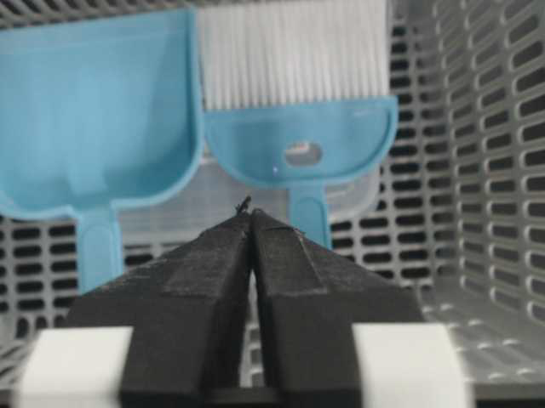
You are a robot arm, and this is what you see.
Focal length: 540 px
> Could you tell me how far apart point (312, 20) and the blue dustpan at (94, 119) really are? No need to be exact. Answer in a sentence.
The direct distance between point (312, 20) and the blue dustpan at (94, 119) works out to 17 cm.
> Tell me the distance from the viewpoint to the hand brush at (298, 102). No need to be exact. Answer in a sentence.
The camera sees the hand brush at (298, 102) at a depth of 37 cm.
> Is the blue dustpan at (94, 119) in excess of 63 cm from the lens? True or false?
False
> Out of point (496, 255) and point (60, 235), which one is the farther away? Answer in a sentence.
Between point (496, 255) and point (60, 235), the object deeper in the scene is point (60, 235).
